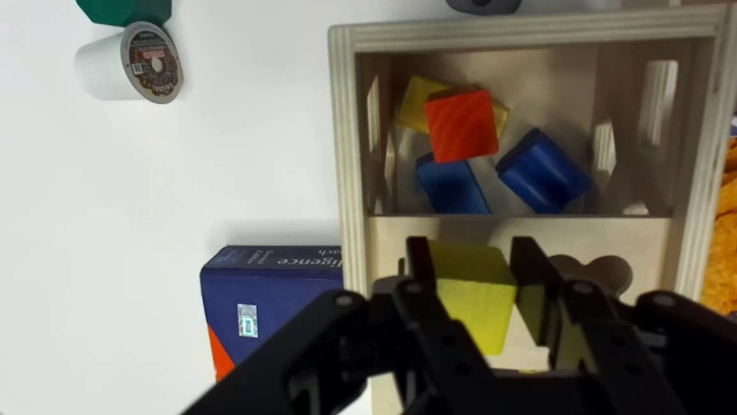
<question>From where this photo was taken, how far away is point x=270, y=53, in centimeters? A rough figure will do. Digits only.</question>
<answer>32</answer>
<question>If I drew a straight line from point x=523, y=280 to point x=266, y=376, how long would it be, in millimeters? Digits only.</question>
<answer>92</answer>
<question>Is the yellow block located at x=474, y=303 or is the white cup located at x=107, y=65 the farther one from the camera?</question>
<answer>white cup</answer>
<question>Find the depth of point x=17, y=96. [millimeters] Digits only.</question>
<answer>355</answer>
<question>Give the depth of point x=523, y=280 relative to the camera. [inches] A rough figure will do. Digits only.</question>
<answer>6</answer>
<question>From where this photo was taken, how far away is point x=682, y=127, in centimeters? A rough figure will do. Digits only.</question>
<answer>17</answer>
